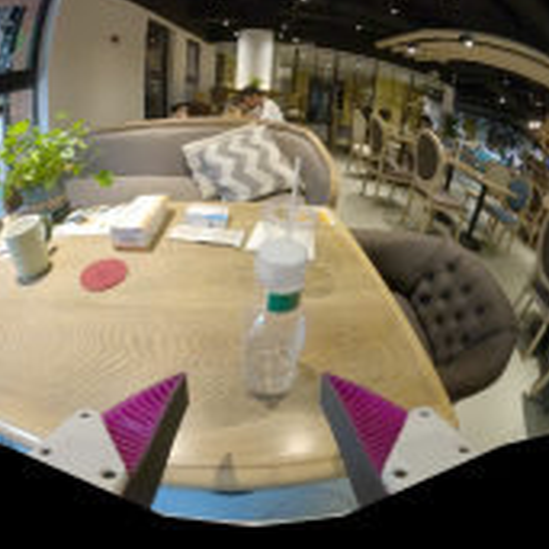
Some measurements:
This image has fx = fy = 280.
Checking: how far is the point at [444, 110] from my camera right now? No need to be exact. 473 centimeters
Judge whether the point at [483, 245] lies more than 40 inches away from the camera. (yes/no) yes
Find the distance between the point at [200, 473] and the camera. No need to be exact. 20 centimeters
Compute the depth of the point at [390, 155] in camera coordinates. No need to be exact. 268 centimeters
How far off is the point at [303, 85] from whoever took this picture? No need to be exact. 497 centimeters
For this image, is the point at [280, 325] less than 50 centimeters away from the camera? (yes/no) yes
